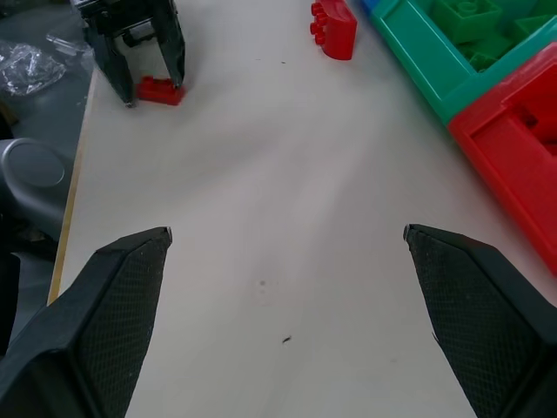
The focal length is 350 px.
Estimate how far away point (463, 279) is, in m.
0.074
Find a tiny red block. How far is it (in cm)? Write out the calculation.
Position in the image: (155, 91)
Edges: (138, 86), (183, 94)
Apparent size = √((183 - 138)² + (94 - 86)²) = 46 px
Physical size ≈ 3.3 cm
Distance = focal length × physical size / apparent size = 350 × 3.3 / 46 = 25.1 cm
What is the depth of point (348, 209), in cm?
19.8
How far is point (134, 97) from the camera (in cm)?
25.2
